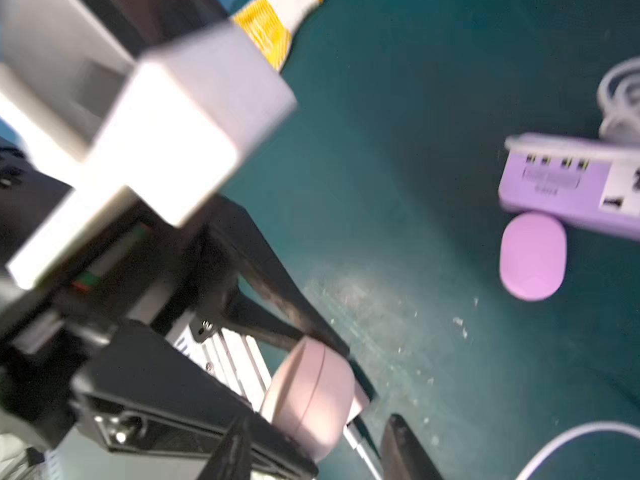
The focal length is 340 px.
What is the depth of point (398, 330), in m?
0.316
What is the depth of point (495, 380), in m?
0.271
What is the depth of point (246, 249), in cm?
14.5
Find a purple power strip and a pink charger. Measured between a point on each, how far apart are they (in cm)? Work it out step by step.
Purple power strip: at (543, 185), depth ~ 24.8 cm
Pink charger: at (533, 240), depth ~ 25.2 cm
Offset in the image plane ~ 3.7 cm
Depth offset = 25.2 - 24.8 = 0.4 cm
Total distance = sqrt(offset in the image plane**2 + depth offset**2) = sqrt(3.7**2 + 0.4**2) = 3.7 cm
